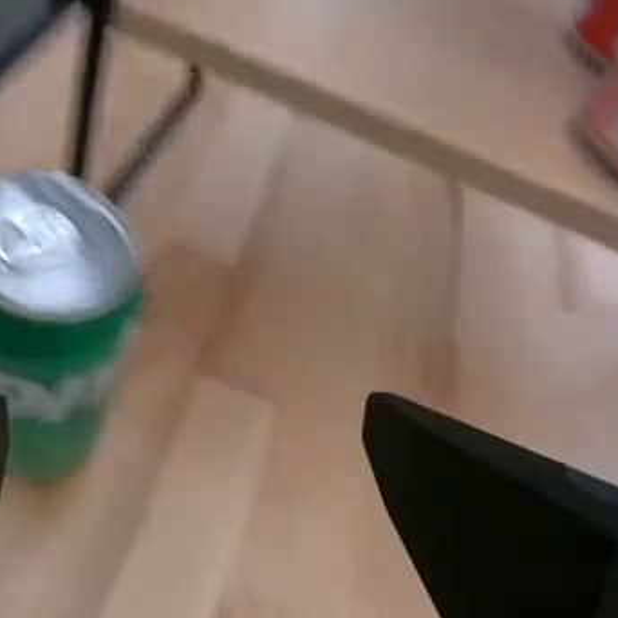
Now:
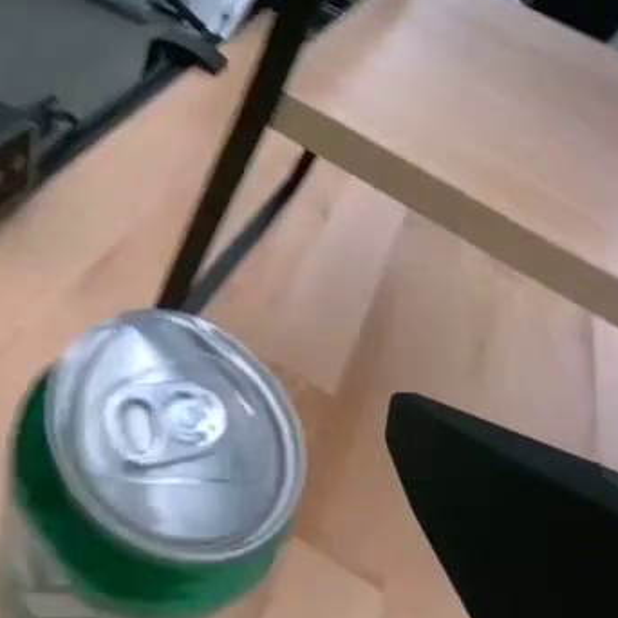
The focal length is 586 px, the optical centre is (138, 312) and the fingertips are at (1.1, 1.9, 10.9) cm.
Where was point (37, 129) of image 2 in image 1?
out of view
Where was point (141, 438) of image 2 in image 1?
[15, 249]
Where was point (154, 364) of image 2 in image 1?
[22, 201]
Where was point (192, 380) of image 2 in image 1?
[49, 209]
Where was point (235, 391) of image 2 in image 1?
[84, 216]
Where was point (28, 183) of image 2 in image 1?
out of view
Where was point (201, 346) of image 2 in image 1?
[58, 188]
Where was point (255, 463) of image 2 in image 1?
[100, 260]
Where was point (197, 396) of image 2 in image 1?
[53, 219]
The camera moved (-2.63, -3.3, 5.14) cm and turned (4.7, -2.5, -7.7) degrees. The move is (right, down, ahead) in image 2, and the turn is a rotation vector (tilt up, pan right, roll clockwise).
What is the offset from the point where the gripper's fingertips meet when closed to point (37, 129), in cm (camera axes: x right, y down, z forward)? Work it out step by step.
In image 1: out of view, so can't triangulate
Estimated depth ≈ 29.6 cm
Right of the camera = (x - centre x) * depth / focal length = (37 - 138) * 29.6 / 586 = -5.1 cm
Down from the camera = (y - centre y) * depth / focal length = (129 - 312) * 29.6 / 586 = -9.2 cm
Offset = (right, down, depth) - fingertips = (-5.1, -9.2, 29.6) - (1.1, 1.9, 10.9) = (-6.2, -11.1, 18.7) cm
Between the fingers? no
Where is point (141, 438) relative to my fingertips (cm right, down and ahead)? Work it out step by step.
In image 1: (15, 249)
Lens distortion: small
Without the rotation = (15, 249) rotated by (-4.7, 2.5, 7.7) degrees = (48, 284)
Shift in y = 284 - 438 = -154 px
Pixels from centre = 284 - 312 = -28 px
Depth = (focal length * move down - pixels from centre * move ahead) / shift = (586 * (-3.3) - (-28) * 5.14) / (-154) = (-1933.8 - (-143.92)) / (-154) = -1789.88 / (-154) = 11.6 cm
Right of the camera = (x - centre x) * depth / focal length = (141 - 138) * 11.6 / 586 = 0.1 cm
Down from the camera = (y - centre y) * depth / focal length = (438 - 312) * 11.6 / 586 = 2.5 cm
Offset = (right, down, depth) - fingertips = (0.1, 2.5, 11.6) - (1.1, 1.9, 10.9) = (-1.0, 0.6, 0.7) cm
Between the fingers? yes
